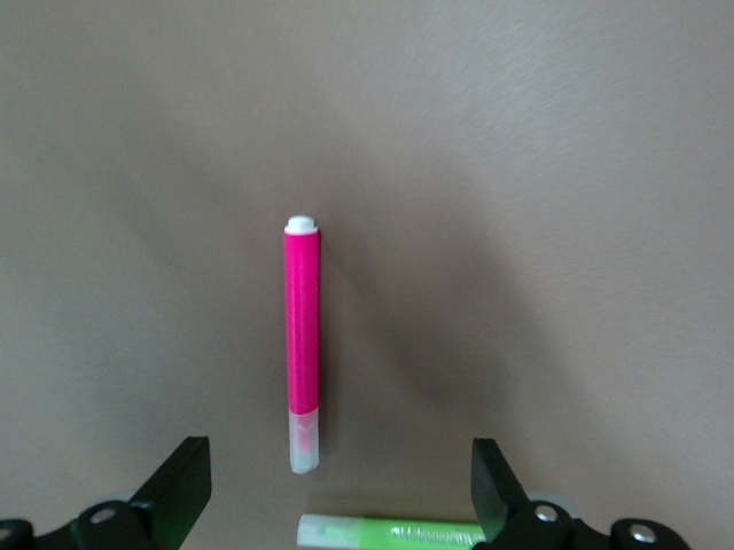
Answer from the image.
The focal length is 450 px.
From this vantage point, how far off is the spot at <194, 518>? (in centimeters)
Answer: 13.7
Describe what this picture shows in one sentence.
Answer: A pink marker and a partly visible green marker lie on a plain greyish-brown surface, with the black fingers of a gripper at the bottom edge.
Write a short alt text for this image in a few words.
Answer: Two markers near black gripper fingers
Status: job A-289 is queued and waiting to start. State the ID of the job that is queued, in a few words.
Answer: Job A-289
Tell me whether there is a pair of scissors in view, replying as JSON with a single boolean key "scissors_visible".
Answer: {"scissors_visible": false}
